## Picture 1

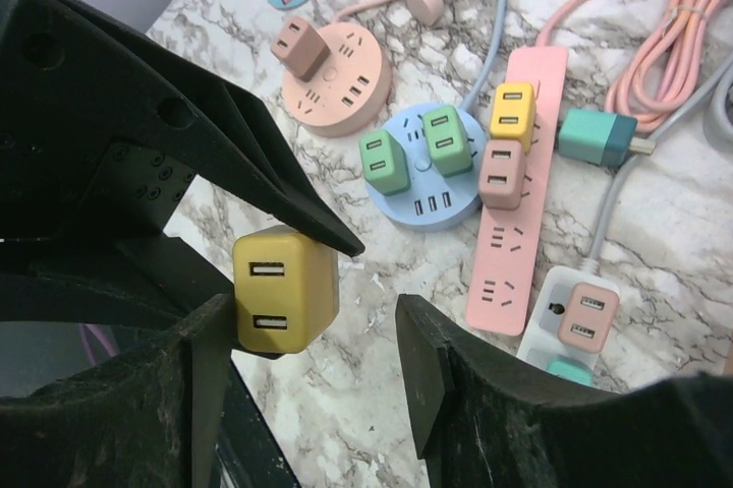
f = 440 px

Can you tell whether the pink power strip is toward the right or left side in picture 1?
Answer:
Right.
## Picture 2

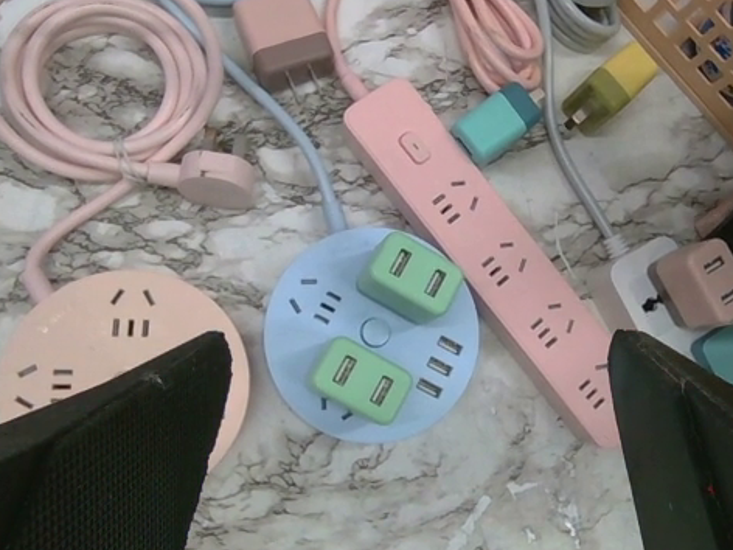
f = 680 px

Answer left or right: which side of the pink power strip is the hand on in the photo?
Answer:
Left.
